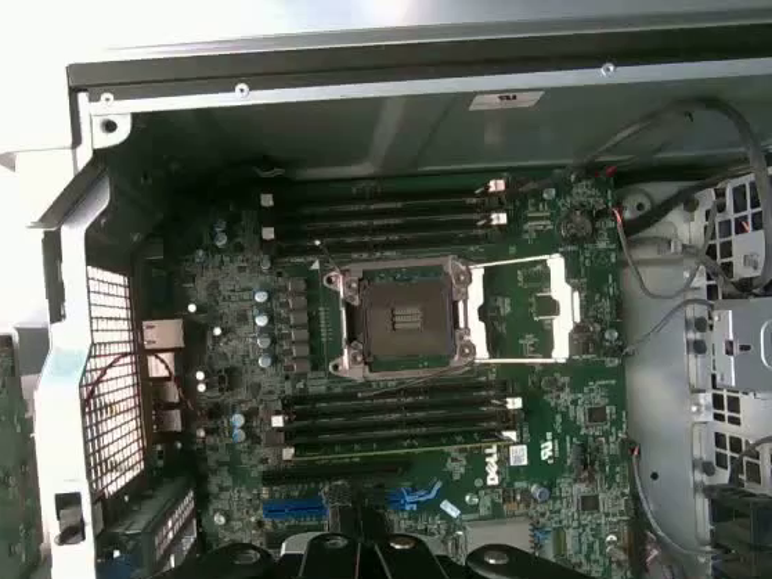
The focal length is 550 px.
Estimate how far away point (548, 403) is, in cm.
35.8
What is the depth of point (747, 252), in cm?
32.9
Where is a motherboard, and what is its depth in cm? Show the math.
Pixel: (401, 352)
Endpoints: (180, 391), (622, 376)
Size in the image = √((622 − 180)² + (391 − 376)²) = 442 px
Physical size ≈ 29.0 cm
Depth = focal length × physical size / size in the image = 550 × 29.0 / 442 = 36.1 cm
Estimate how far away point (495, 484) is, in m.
0.358
